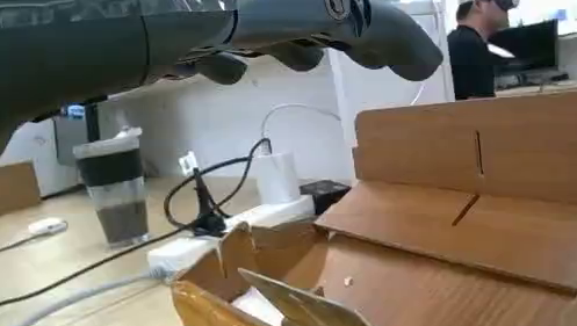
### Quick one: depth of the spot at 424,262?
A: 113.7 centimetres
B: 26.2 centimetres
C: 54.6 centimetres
B

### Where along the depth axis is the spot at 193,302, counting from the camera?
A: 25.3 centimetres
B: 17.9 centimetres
A

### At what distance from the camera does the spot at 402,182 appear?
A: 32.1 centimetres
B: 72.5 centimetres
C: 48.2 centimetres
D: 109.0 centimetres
A

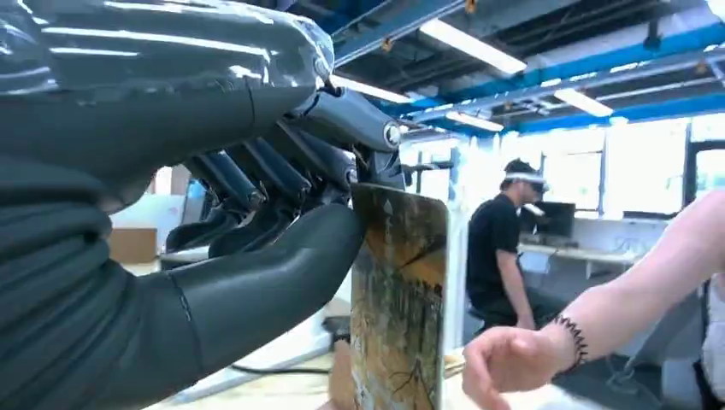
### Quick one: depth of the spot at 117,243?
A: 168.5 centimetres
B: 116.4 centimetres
B

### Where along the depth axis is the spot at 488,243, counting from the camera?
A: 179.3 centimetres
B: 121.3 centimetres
A

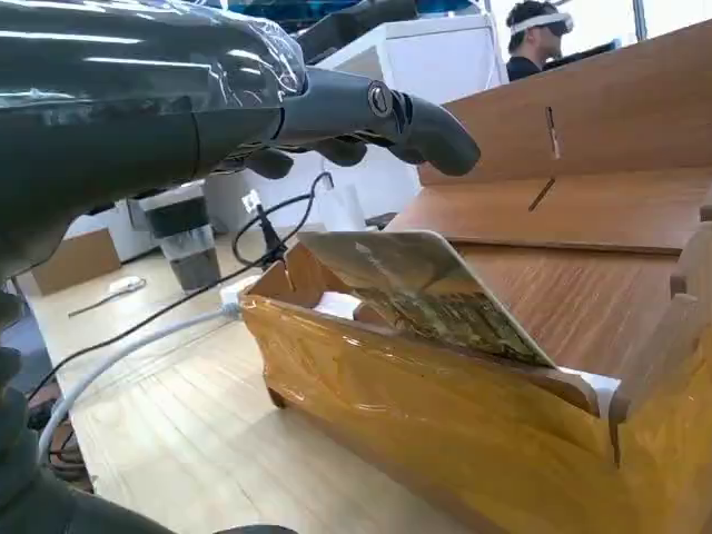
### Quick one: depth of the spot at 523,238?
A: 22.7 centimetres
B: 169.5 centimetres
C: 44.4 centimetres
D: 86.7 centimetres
A

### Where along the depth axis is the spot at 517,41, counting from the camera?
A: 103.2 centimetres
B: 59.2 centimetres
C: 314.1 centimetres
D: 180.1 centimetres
D

